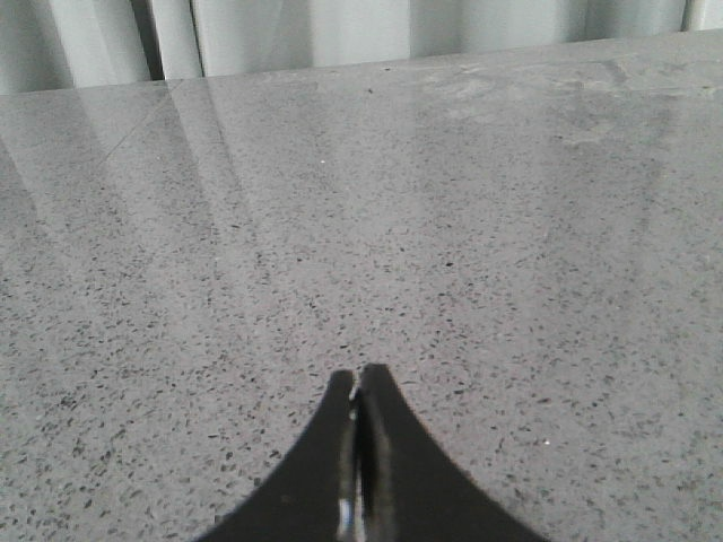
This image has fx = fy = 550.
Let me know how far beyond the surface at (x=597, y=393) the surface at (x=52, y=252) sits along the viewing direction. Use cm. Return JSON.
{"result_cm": 11.9}
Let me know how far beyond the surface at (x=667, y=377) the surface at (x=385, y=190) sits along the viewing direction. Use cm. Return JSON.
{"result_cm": 14.7}
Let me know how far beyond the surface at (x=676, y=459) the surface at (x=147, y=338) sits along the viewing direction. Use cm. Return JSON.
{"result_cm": 7.1}
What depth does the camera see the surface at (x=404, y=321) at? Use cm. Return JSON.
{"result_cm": 23.3}
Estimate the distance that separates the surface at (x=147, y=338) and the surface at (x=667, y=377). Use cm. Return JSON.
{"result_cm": 20.2}
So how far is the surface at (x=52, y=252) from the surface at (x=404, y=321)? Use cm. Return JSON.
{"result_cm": 20.7}
